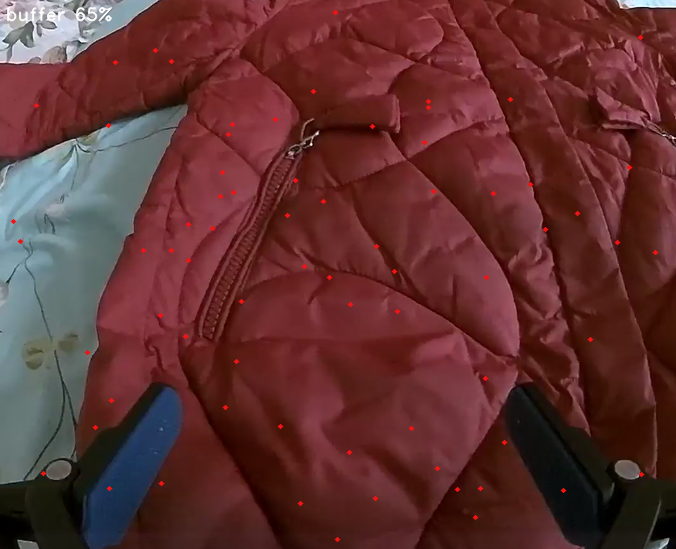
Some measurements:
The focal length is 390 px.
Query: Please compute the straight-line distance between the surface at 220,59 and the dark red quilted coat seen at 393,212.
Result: around 0.225 m
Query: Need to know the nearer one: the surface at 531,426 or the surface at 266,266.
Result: the surface at 531,426
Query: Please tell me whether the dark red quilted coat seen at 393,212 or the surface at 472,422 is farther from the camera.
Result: the dark red quilted coat seen at 393,212
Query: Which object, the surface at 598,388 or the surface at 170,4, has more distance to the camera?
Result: the surface at 170,4
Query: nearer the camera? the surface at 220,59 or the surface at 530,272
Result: the surface at 530,272
